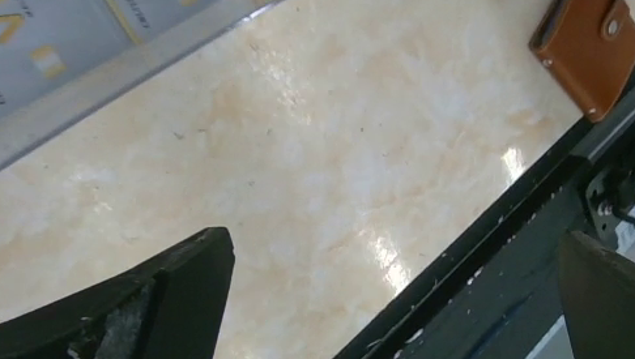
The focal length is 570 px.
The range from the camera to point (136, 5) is 10 inches.
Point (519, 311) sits 18 inches from the camera.
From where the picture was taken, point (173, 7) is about 10 inches away.
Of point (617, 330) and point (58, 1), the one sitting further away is point (58, 1).
